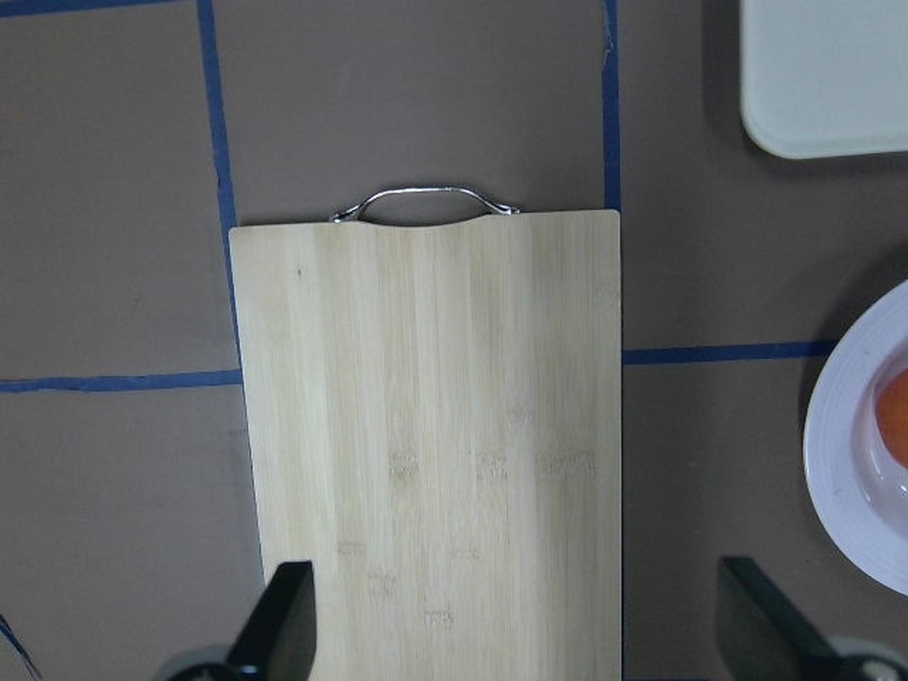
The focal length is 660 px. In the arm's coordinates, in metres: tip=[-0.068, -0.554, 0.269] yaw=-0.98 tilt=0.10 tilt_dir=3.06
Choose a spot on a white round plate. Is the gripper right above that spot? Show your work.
White round plate: at (856, 483)
Going straight down, the gripper lands at: (503, 358)
Gap right in the image ≈ 0.220 m
Gap up in the image ≈ -0.076 m
Image right, in the arm's axes = (cos(yaw), sin(yaw)) = (cos(-0.98), sin(-0.98)) = (0.557, -0.830)
Image up, in the arm's axes = (-sin(yaw), cos(yaw)) = (0.830, 0.557)
Move = gap right × image right + gap up × image up = 0.220 × (0.557, -0.830) + (-0.076) × (0.830, 0.557) = (0.059, -0.225) m
New position = tip + move = (-0.068, -0.554) + (0.059, -0.225) = (-0.009, -0.779) m
Length of the move = √(0.059² + (-0.225)²) = 0.233 m
Lined up (within 0.02 m)? 0.233 ≥ 0.02, so no
